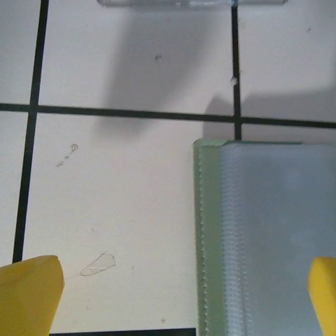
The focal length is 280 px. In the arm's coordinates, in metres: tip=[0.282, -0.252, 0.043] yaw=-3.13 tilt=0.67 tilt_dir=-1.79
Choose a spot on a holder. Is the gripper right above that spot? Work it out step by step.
Holder: at (280, 237)
Going straight down, the gripper lands at: (171, 258)
Error right in the picture ≈ 0.048 m
Error up in the picture ≈ 0.009 m
Picture right, in the arm's axes = (cos(yaw), sin(yaw)) = (cos(-3.13), sin(-3.13)) = (-1.000, -0.012)
Picture up, in the arm's axes = (-sin(yaw), cos(yaw)) = (0.012, -1.000)
Move = error right × picture right + error up × picture up = 0.048 × (-1.000, -0.012) + 0.009 × (0.012, -1.000) = (-0.048, -0.010) m
New position = tip + move = (0.282, -0.252) + (-0.048, -0.010) = (0.234, -0.262) m
Distance to move = √((-0.048)² + (-0.010)²) = 0.049 m
Lined up (within 0.02 m)? 0.049 ≥ 0.02, so no
